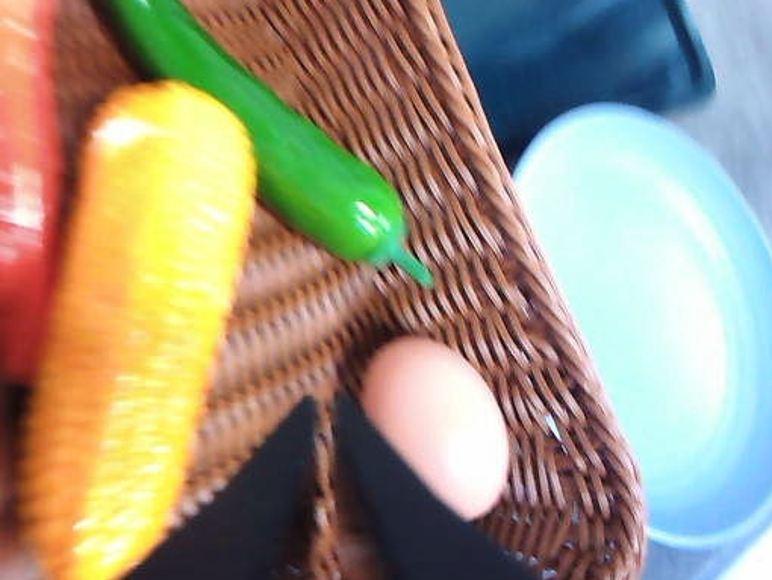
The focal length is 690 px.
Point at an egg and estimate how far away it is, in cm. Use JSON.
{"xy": [427, 399], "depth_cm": 21.9}
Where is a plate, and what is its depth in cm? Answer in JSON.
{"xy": [656, 247], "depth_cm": 36.4}
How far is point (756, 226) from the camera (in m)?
0.407
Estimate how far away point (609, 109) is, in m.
0.354
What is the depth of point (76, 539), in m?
0.155
